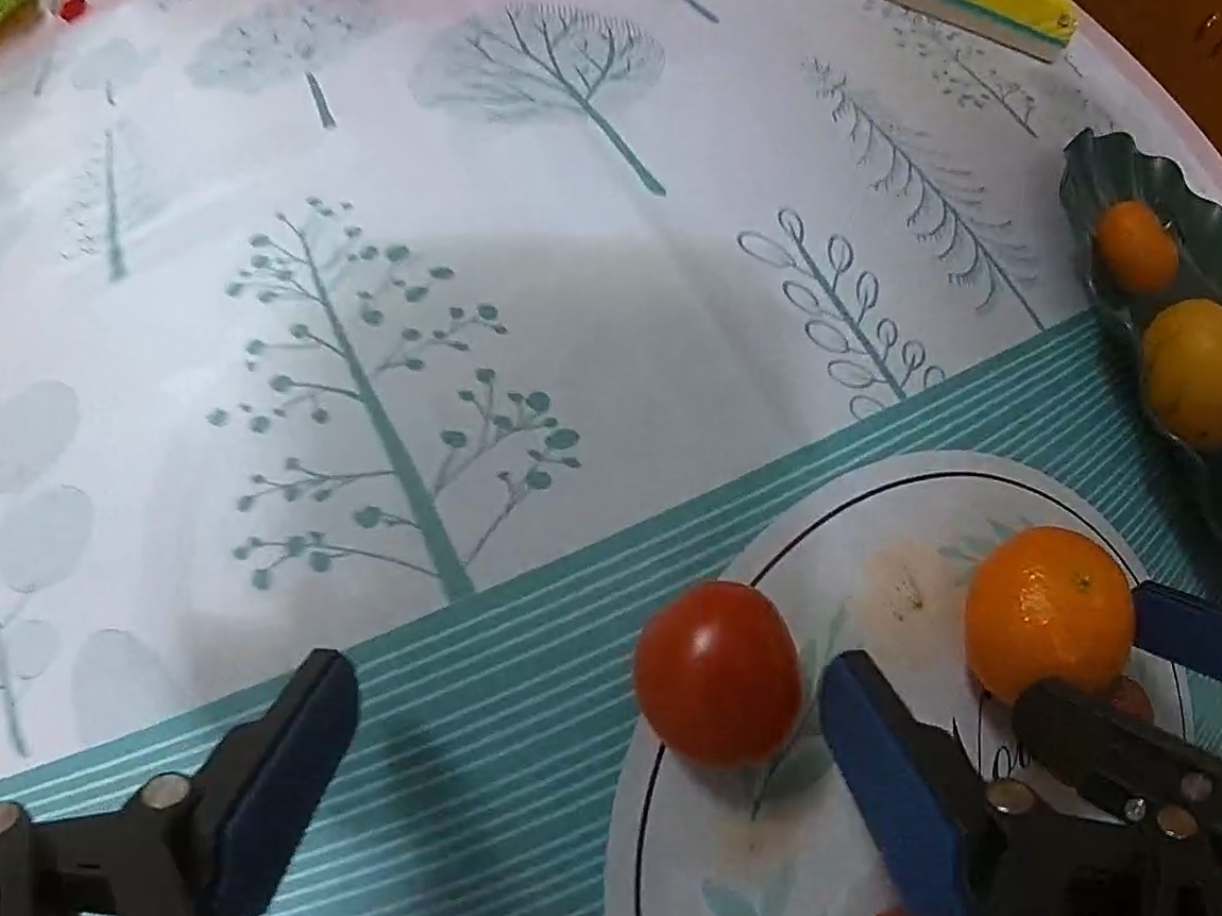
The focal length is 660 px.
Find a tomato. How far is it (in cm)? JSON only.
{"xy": [715, 674], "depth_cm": 11.1}
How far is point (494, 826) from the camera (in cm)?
12.1
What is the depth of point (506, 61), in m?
0.202
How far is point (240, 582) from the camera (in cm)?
13.2
